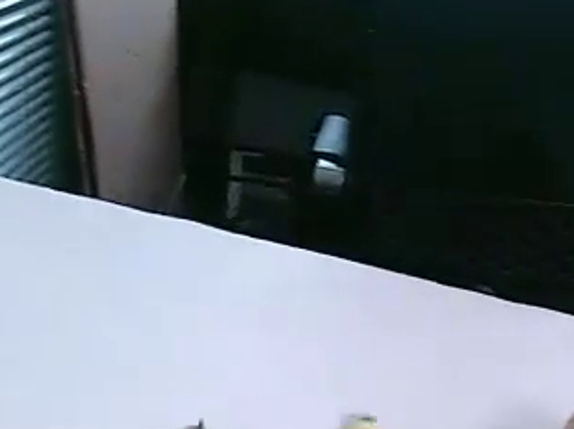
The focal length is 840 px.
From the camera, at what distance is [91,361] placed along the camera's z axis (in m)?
0.377

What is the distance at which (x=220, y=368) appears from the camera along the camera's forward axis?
0.417 meters

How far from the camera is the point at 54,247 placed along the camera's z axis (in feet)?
1.453

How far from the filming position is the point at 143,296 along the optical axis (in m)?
0.441

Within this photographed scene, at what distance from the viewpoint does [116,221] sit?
496mm

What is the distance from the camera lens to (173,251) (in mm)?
496

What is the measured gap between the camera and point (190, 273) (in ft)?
1.582

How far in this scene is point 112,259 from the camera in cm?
45.7

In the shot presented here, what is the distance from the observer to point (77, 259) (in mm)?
441
